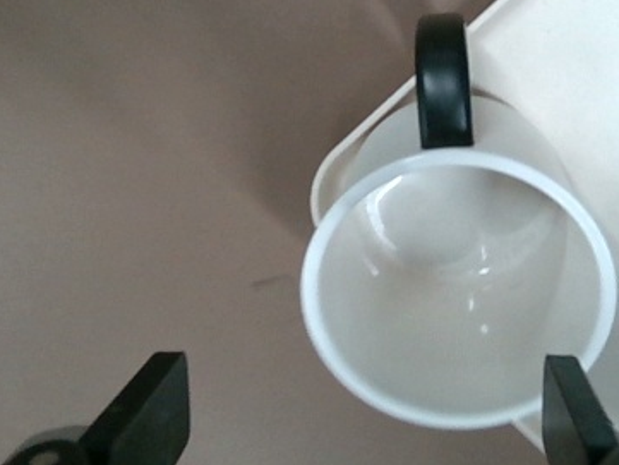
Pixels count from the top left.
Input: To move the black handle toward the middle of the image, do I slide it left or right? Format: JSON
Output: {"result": "left"}
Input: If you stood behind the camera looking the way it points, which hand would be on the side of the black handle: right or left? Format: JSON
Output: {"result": "right"}
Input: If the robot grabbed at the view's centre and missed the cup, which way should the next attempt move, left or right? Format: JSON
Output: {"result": "right"}
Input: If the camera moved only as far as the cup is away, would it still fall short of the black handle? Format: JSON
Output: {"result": "no"}
